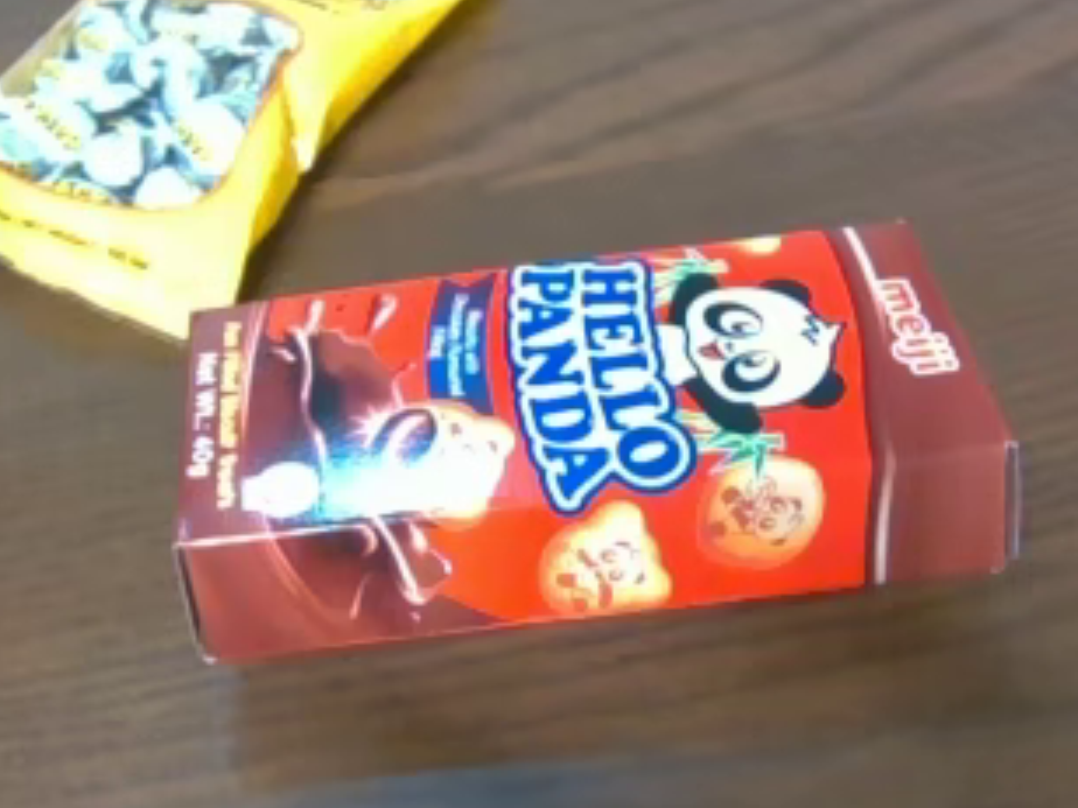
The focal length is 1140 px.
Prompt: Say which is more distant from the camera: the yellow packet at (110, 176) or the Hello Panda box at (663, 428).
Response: The yellow packet lies farther out.

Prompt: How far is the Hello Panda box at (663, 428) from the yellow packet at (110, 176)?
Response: 16.2 cm or so.

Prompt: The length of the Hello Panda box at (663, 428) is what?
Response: It measures roughly 13.7 cm.

